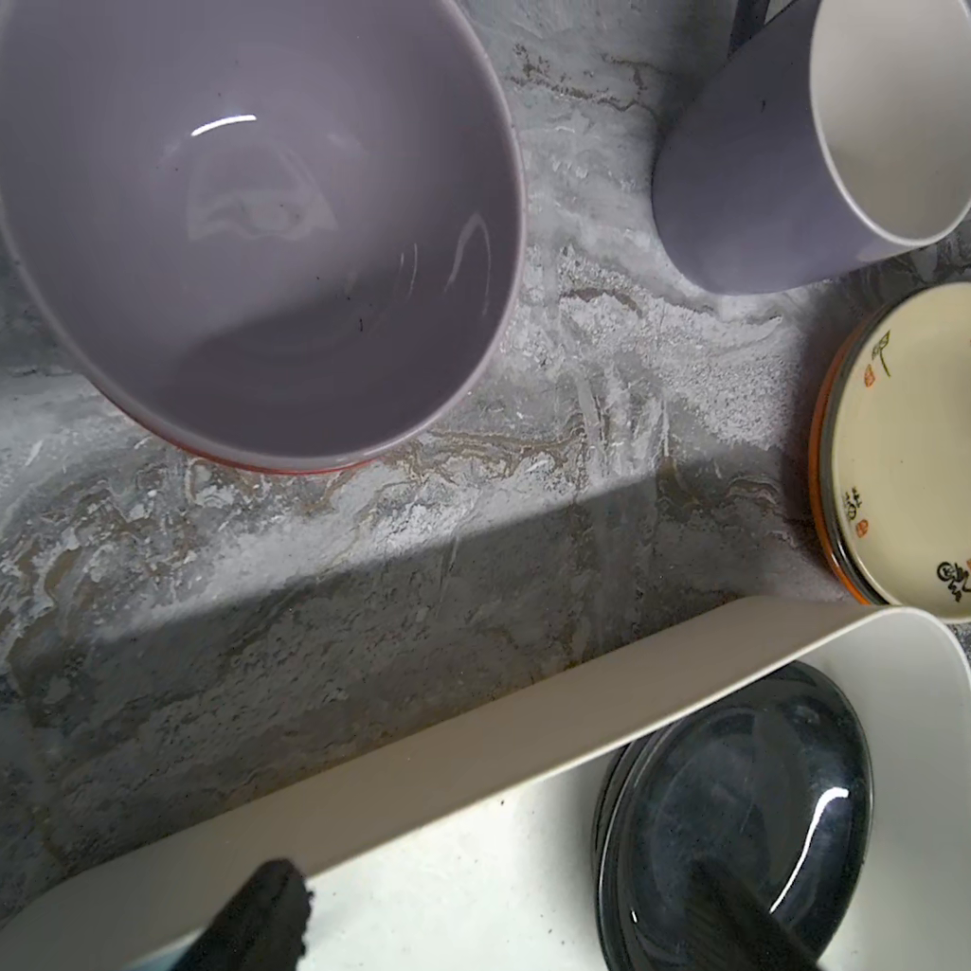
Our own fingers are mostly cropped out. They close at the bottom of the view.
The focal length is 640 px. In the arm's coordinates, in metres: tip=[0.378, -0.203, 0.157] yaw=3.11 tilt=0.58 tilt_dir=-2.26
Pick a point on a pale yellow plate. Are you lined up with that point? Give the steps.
Pale yellow plate: at (959, 400)
Where the gripper would land: (339, 674)
Error right in the picture ≈ 0.315 m
Error up in the picture ≈ 0.110 m
Picture right, in the arm's axes = (cos(yaw), sin(yaw)) = (cos(3.11), sin(3.11)) = (-1.000, 0.032)
Picture up, in the arm's axes = (-sin(yaw), cos(yaw)) = (-0.032, -1.000)
Move = error right · picture right + error up · picture up = 0.315 · (-1.000, 0.032) + 0.110 · (-0.032, -1.000) = (-0.319, -0.100) m
New position = tip + move = (0.378, -0.203) + (-0.319, -0.100) = (0.059, -0.303) m
Length of the move = √((-0.319)² + (-0.100)²) = 0.334 m
Lined up (within 0.02 m)? 0.334 ≥ 0.02, so no
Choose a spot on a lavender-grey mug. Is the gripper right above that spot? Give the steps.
Lavender-grey mug: at (819, 168)
Where the gripper would land: (339, 674)
Error right in the picture ≈ 0.132 m
Error up in the picture ≈ 0.153 m
Picture right, in the arm's axes = (cos(yaw), sin(yaw)) = (cos(3.11), sin(3.11)) = (-1.000, 0.032)
Picture up, in the arm's axes = (-sin(yaw), cos(yaw)) = (-0.032, -1.000)
Move = error right · picture right + error up · picture up = 0.132 · (-1.000, 0.032) + 0.153 · (-0.032, -1.000) = (-0.137, -0.149) m
New position = tip + move = (0.378, -0.203) + (-0.137, -0.149) = (0.241, -0.352) m
Length of the move = √((-0.137)² + (-0.149)²) = 0.202 m
Lined up (within 0.02 m)? 0.202 ≥ 0.02, so no
